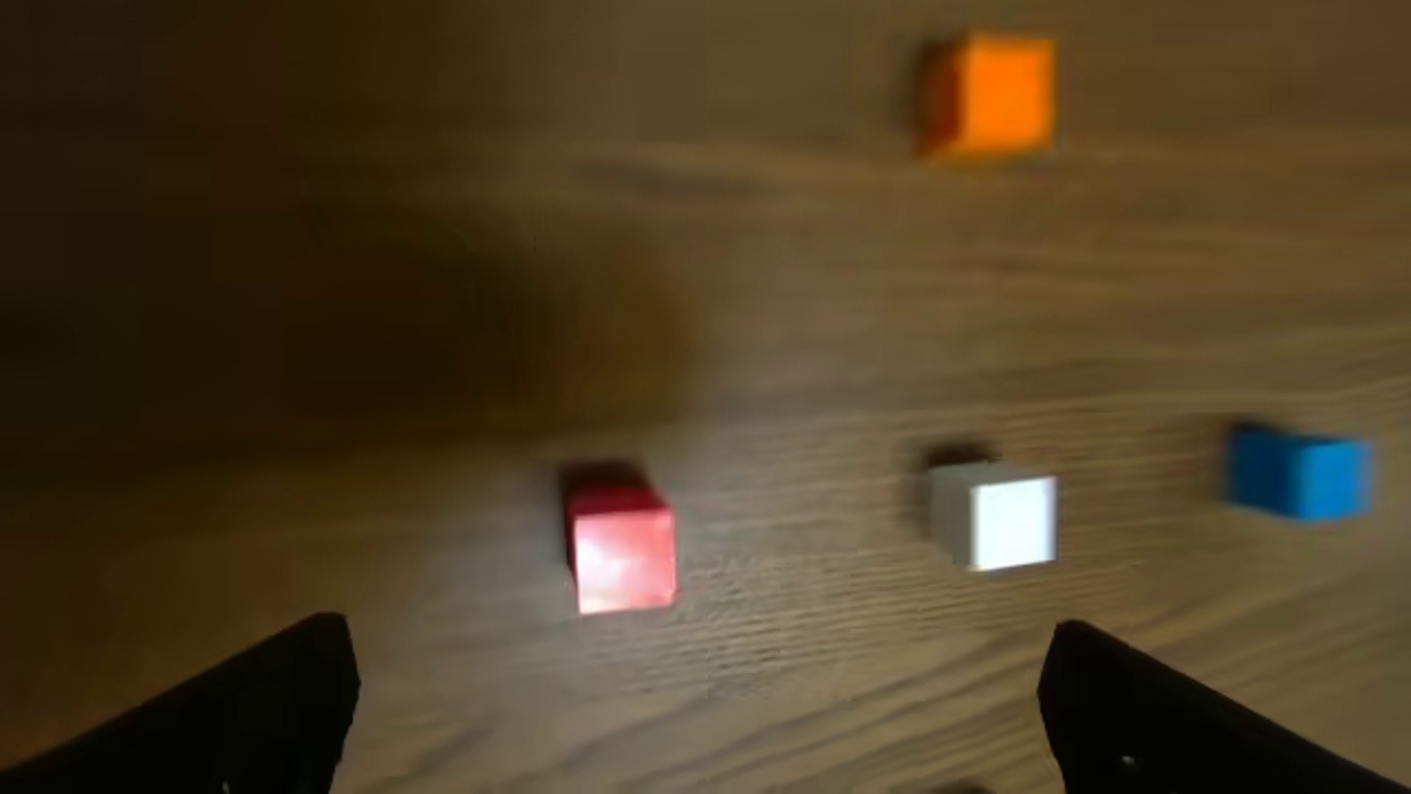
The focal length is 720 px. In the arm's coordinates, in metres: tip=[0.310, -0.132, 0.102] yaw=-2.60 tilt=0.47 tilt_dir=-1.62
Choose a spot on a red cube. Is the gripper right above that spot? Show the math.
Red cube: pixel (622, 541)
Where the gripper would land: (619, 514)
Gap right in the picture ≈ 0.000 m
Gap up in the picture ≈ -0.007 m
Picture right, in the arm's axes = (cos(yaw), sin(yaw)) = (cos(-2.60), sin(-2.60)) = (-0.857, -0.516)
Picture up, in the arm's axes = (-sin(yaw), cos(yaw)) = (0.516, -0.857)
Move = gap right * picture right + gap up * picture up = 0.000 * (-0.857, -0.516) + (-0.007) * (0.516, -0.857) = (-0.004, 0.006) m
Goal = tip + move = (0.310, -0.132) + (-0.004, 0.006) = (0.306, -0.126) m
Distance to move = sqrt((-0.004)^2 + 0.006^2) = 0.007 m
Lined up (within 0.02 m)? 0.007 < 0.02, so yes
